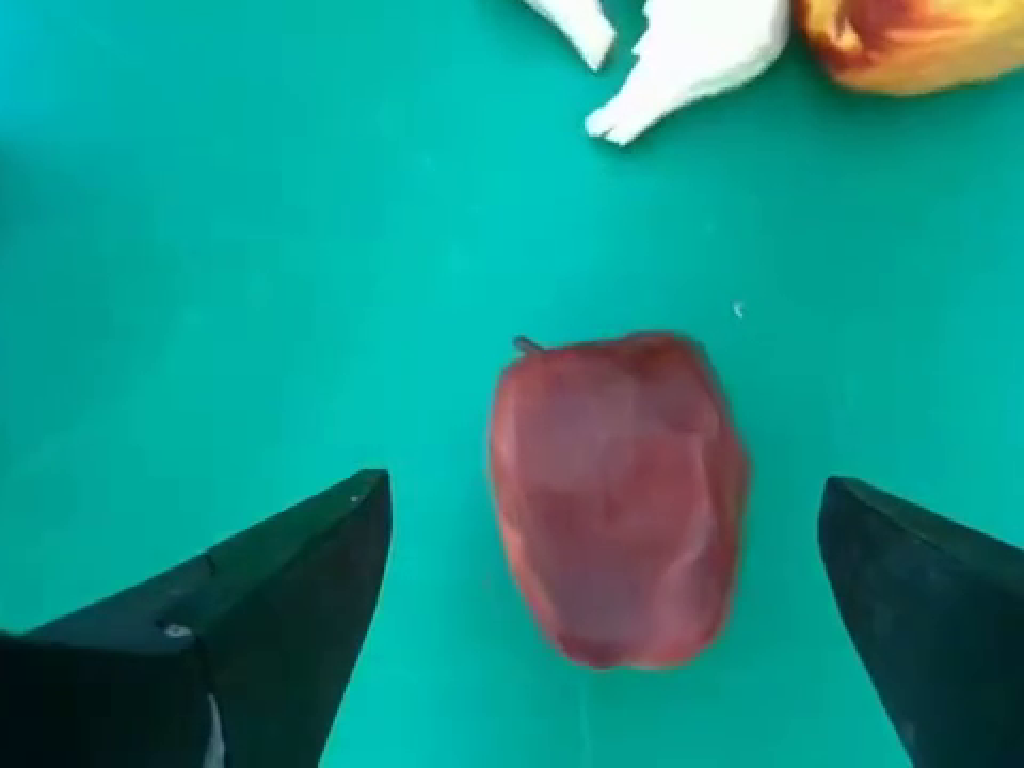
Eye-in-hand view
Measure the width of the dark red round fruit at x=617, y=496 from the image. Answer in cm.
5.6 cm
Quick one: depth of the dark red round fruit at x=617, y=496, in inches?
6.0 in
